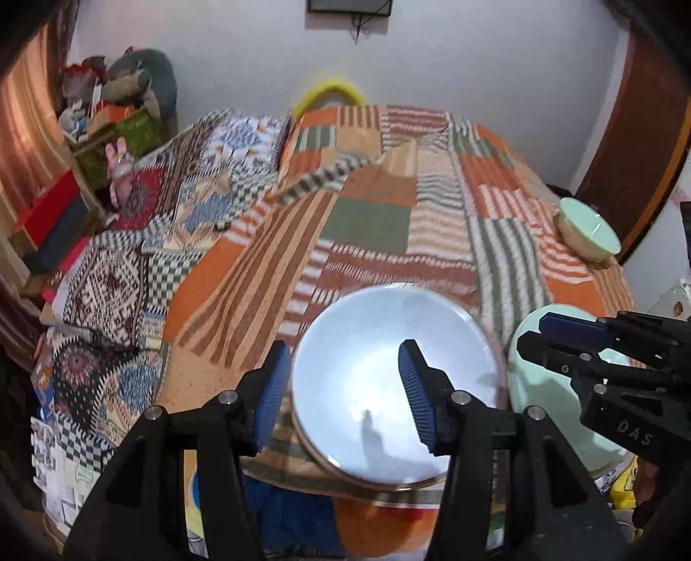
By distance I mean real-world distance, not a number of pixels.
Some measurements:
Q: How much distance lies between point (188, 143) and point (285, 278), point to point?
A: Point (188, 143) and point (285, 278) sit about 60.4 centimetres from each other.
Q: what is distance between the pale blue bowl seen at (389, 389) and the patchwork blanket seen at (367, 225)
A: Taking depth into account, the pale blue bowl seen at (389, 389) and the patchwork blanket seen at (367, 225) are 22.7 centimetres apart.
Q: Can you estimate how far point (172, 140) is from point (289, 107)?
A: Between point (289, 107) and point (172, 140), the distance is 81.5 centimetres.
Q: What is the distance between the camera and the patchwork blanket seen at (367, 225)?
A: The patchwork blanket seen at (367, 225) sits 34.3 centimetres from the camera.
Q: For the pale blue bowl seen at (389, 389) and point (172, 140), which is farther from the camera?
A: Given the pale blue bowl seen at (389, 389) and point (172, 140), the farther one from the lens is point (172, 140).
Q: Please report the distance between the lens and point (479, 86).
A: Point (479, 86) sits 110.4 centimetres from the camera.
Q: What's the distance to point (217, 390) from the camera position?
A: The depth of point (217, 390) is 20.5 centimetres.
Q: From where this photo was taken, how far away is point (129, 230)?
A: The range from the camera to point (129, 230) is 50.4 centimetres.
